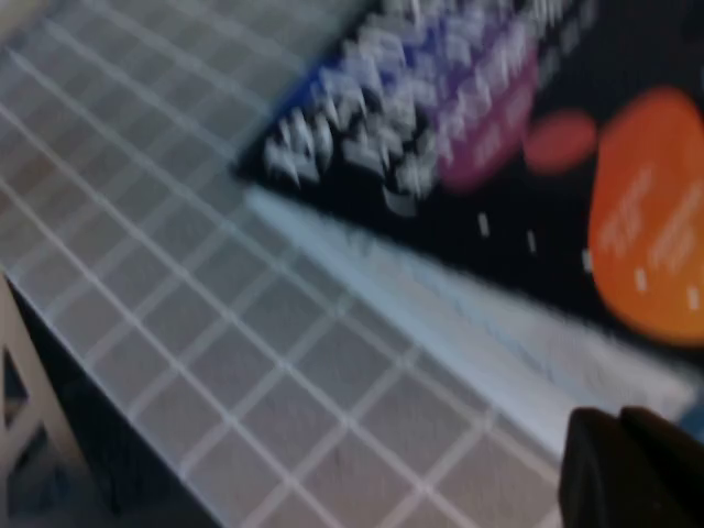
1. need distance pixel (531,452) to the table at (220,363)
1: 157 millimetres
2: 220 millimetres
1
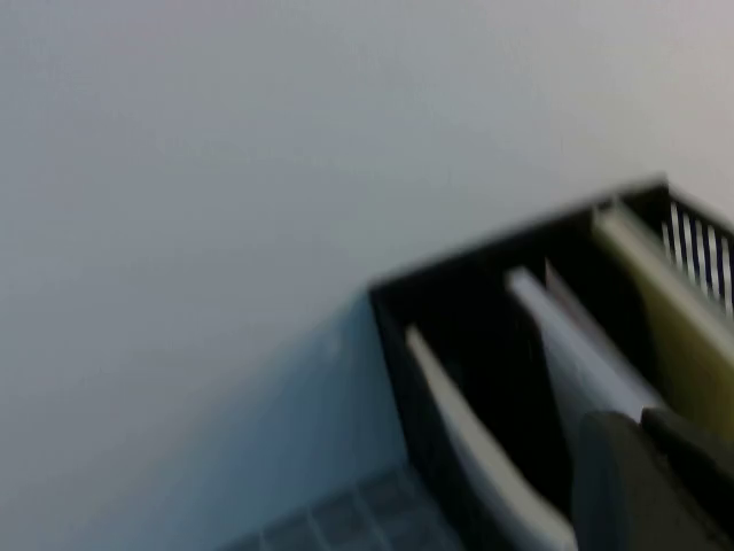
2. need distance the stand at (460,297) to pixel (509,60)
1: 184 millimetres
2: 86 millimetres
1
